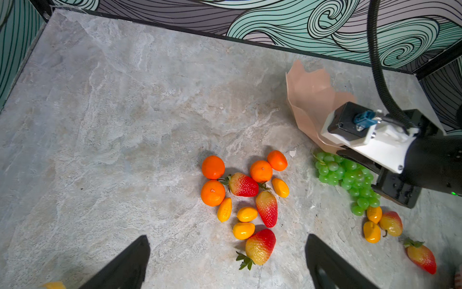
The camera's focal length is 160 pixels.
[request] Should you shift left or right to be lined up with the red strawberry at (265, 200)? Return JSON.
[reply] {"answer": "right"}
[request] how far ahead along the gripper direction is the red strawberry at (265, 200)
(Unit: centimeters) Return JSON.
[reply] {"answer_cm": 16.0}
